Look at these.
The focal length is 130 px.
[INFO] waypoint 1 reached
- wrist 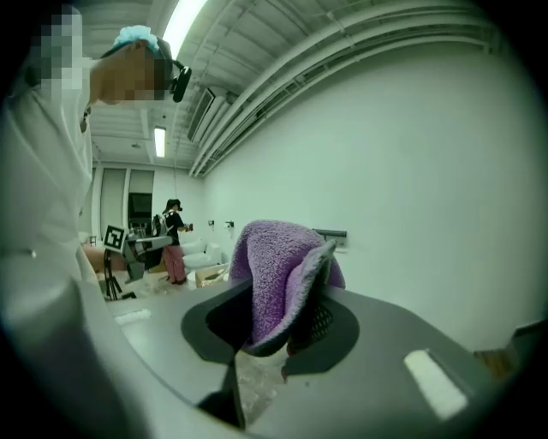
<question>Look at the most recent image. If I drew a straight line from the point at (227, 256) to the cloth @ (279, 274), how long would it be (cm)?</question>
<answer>around 275 cm</answer>
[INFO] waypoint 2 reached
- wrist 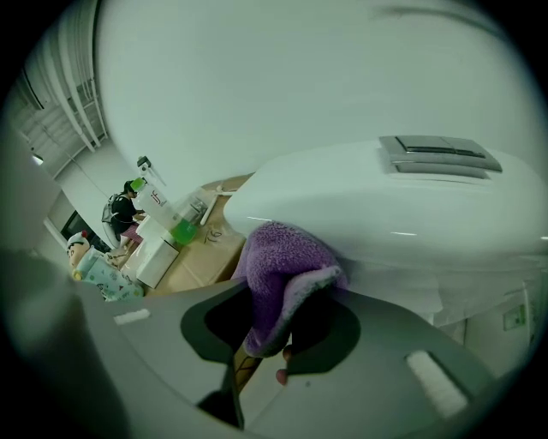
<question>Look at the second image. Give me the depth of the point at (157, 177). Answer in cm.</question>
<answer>around 106 cm</answer>
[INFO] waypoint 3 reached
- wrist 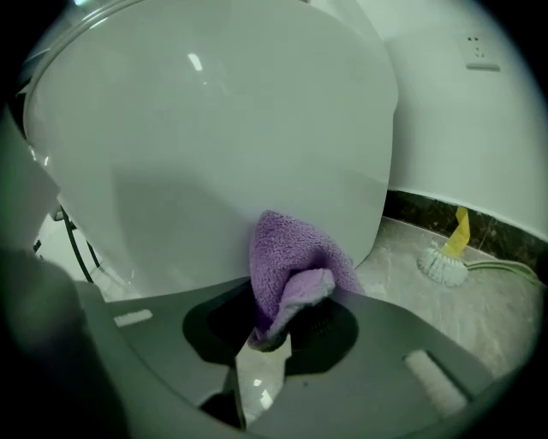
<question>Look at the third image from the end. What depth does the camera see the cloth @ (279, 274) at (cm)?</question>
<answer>around 9 cm</answer>
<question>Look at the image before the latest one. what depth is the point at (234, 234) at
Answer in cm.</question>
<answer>around 22 cm</answer>
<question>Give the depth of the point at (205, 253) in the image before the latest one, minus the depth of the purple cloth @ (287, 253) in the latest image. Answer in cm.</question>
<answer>14 cm</answer>
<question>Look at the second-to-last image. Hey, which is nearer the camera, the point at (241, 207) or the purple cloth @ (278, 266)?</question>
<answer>the purple cloth @ (278, 266)</answer>
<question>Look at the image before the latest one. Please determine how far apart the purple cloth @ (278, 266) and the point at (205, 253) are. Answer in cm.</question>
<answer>around 20 cm</answer>
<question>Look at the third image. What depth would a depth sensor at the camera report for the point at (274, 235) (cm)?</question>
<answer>around 9 cm</answer>
